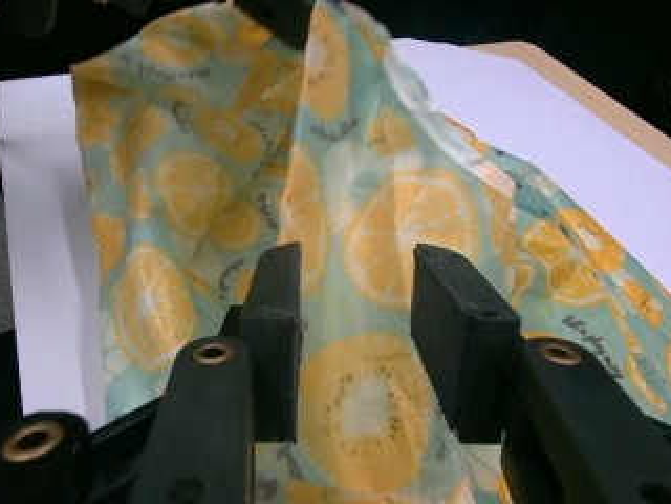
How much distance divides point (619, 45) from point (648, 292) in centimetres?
156.0

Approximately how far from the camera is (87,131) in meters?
0.230

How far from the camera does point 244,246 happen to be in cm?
22.5

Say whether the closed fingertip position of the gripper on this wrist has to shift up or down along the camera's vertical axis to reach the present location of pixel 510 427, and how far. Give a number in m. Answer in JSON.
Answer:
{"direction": "down", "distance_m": 0.021}

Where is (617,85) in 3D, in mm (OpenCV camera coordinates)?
(923, -547, 1521)

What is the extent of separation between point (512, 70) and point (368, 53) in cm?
39.1

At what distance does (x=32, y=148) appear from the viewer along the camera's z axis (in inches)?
12.07

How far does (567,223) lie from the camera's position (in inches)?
10.98

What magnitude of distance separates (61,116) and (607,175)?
43.6 centimetres

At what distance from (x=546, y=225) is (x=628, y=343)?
0.073m

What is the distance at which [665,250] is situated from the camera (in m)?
0.336

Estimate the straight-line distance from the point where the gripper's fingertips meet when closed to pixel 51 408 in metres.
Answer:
0.175

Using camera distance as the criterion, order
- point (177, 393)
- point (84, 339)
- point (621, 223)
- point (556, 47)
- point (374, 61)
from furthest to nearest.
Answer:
point (556, 47) > point (621, 223) > point (84, 339) > point (374, 61) > point (177, 393)

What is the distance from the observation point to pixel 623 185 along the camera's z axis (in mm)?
383

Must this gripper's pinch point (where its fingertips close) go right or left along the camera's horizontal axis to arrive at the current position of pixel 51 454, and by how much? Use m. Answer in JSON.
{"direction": "left", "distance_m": 0.038}

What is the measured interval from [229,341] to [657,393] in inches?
9.03

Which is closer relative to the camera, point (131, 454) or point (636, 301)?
point (131, 454)

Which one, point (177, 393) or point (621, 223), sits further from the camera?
point (621, 223)

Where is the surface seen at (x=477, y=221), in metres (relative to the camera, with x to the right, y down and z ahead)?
(0.043, -0.009, 0.140)

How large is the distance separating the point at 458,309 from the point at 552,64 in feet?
1.955

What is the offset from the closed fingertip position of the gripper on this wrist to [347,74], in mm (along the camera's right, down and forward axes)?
(0, -71, 54)

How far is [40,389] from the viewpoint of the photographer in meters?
0.207

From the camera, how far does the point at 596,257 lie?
270mm

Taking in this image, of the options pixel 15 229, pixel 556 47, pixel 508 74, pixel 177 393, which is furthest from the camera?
pixel 556 47

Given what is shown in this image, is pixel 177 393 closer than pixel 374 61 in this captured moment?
Yes

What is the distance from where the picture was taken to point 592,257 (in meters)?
0.267

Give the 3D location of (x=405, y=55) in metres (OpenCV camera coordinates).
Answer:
(0.073, -0.205, 0.479)
